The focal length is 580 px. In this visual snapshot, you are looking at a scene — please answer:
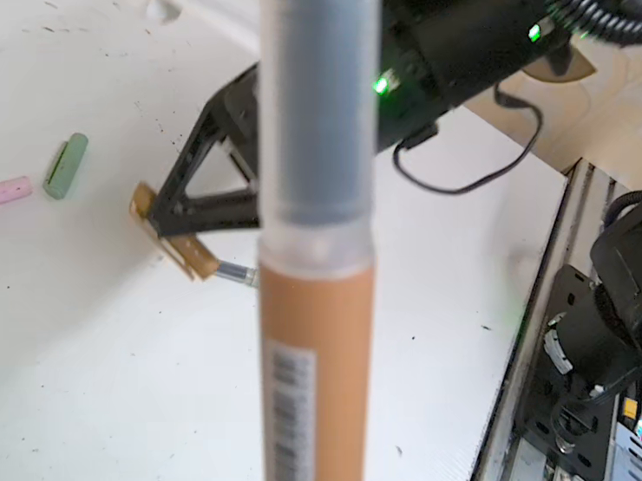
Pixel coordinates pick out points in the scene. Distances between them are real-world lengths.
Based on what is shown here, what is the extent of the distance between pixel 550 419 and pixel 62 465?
1.109 feet

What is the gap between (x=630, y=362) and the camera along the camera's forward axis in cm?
43.8

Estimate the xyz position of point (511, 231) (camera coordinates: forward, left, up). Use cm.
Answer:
(58.5, -19.0, 1.1)

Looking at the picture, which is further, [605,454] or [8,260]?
[605,454]

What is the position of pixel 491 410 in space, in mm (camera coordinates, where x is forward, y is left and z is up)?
(448, -127, -117)

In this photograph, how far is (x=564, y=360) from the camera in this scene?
0.48 meters

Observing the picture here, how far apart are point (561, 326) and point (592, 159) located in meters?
0.33

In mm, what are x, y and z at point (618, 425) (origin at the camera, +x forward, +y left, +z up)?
(479, -236, -136)

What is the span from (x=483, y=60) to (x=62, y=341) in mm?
287

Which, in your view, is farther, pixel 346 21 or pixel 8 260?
pixel 8 260

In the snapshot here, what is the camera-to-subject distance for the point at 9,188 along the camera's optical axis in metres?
0.40

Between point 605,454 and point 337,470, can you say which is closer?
point 337,470

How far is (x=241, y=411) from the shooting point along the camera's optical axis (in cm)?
37.5

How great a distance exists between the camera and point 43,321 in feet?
1.18

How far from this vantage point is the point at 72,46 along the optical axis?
51.3 cm

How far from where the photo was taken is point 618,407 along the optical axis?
1.630 feet

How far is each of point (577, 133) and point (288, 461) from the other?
75.2cm

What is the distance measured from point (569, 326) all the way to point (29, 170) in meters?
0.43

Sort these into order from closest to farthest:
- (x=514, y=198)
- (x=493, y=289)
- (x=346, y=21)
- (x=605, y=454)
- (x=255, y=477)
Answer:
(x=346, y=21), (x=255, y=477), (x=605, y=454), (x=493, y=289), (x=514, y=198)

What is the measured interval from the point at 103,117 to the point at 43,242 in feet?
0.43

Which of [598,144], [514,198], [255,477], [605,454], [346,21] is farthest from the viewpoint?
[598,144]

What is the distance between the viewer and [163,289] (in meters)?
0.40

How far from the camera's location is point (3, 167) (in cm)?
41.3
